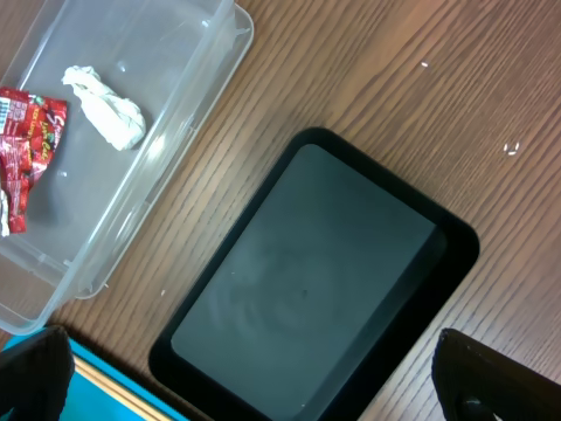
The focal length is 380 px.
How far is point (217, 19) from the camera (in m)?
0.29
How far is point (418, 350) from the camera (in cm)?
36.0
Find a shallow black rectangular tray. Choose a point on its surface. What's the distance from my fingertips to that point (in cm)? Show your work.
Where the fingertips would meet: pixel (249, 348), depth ≈ 9.5 cm
Shallow black rectangular tray: pixel (312, 281), depth ≈ 36.4 cm
Forward = object depth − fingertip depth = 36.4 − 9.5 = 26.9 cm
Right of the fingertips ≈ 6.0 cm
Down from the fingertips ≈ 3.5 cm
Distance = √(forward² + right² + down²) = √(26.9² + 6.0² + 3.5²) = 27.8 cm
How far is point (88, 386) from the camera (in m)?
0.39
